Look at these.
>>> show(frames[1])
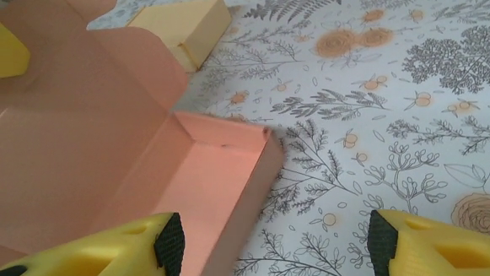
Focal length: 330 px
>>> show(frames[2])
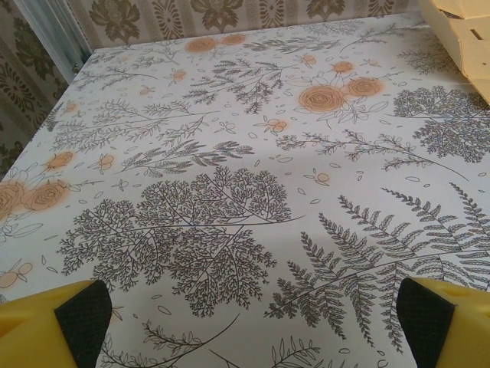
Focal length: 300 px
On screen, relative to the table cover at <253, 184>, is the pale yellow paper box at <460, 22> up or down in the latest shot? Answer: Up.
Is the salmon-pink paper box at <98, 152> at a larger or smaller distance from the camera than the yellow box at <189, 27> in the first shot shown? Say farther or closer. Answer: Closer.
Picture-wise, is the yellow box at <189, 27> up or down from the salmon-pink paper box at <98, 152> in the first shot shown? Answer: Up.
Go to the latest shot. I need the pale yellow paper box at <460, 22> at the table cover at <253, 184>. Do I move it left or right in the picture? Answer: Left.
